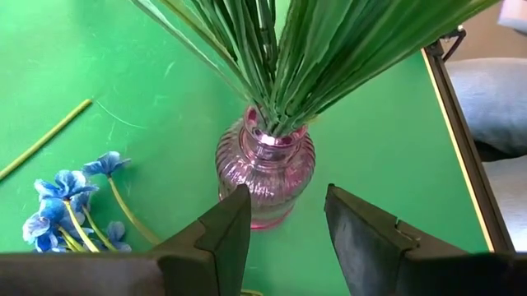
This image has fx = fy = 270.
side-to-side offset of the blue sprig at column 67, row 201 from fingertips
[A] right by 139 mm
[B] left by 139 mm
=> [B]
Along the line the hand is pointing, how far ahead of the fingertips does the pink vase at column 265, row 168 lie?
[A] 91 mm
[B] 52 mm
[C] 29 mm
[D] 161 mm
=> [C]
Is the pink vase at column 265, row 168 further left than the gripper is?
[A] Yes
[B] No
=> [A]
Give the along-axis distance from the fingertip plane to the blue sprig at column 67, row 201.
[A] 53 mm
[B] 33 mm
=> [A]
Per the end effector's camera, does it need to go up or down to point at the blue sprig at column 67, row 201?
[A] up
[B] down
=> [B]
